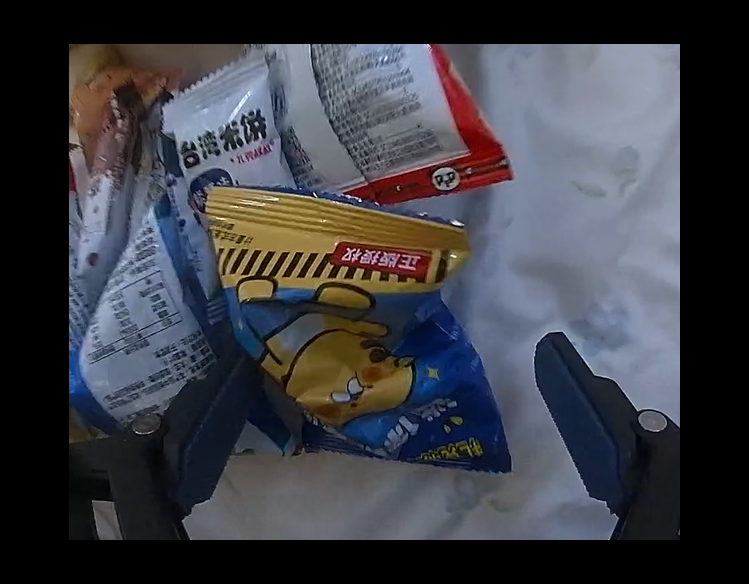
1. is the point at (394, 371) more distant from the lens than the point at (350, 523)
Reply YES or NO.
NO
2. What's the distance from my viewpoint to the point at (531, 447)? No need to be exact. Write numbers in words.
one hundred thirty-six millimetres
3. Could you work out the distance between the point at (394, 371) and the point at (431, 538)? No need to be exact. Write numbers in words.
eighty-seven millimetres
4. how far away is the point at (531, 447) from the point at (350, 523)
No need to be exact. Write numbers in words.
seventy-eight millimetres
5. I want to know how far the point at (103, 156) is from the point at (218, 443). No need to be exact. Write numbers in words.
one hundred fourteen millimetres
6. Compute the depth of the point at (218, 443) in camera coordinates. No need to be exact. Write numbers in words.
eighty-four millimetres
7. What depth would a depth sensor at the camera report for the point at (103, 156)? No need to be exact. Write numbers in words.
one hundred twenty-five millimetres
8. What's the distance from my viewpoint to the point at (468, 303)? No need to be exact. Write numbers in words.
one hundred thirty-eight millimetres
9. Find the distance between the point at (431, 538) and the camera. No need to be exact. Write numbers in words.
one hundred forty-four millimetres
